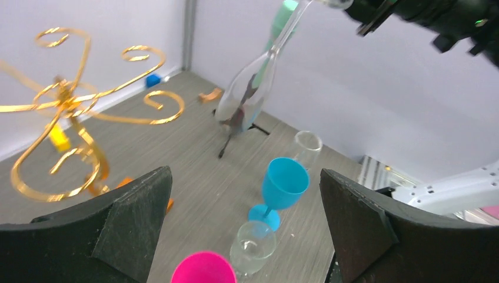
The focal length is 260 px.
### If a laser pointer's dot moved from the pink cup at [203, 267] to the blue plastic goblet on a screen displaying this picture, would it travel right or left?
Right.

### To get the blue plastic goblet sliding toward the pink cup, which side of it do I hit, right or left, camera view?
Right.

### Suppose the picture is drawn on a screen starting at its top row. Which shows up first, the blue plastic goblet or the pink cup?
The blue plastic goblet.

